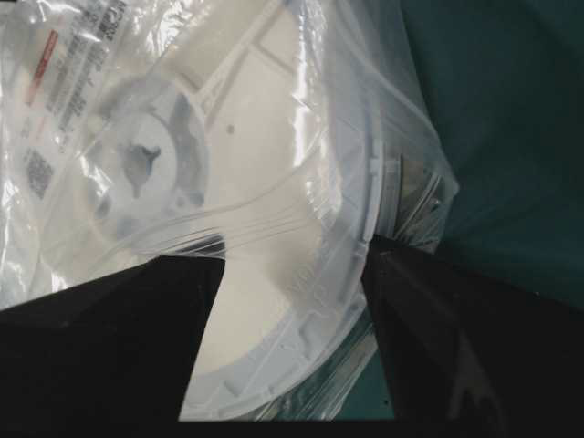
**Is the distance from the camera to the surface at (x=265, y=213) smaller than the distance from the camera to the surface at (x=428, y=111)? Return JSON.**
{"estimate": false}

**Is the distance from the camera to the surface at (x=112, y=232) smaller than the distance from the camera to the surface at (x=411, y=195)? Return JSON.**
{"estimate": false}

**Is the distance from the camera to the surface at (x=27, y=112) smaller than the distance from the camera to the surface at (x=364, y=30)? Return JSON.**
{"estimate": false}

**Say the depth of the surface at (x=341, y=318). Answer in centimetres. Return JSON.**
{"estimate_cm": 15.9}

**what is distance between the surface at (x=112, y=232) and the surface at (x=27, y=112)
Answer in centimetres. Return JSON.**
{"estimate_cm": 6.2}

**Distance from the surface at (x=428, y=111) to the surface at (x=364, y=30), in centimetres? Return JSON.**
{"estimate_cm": 2.7}

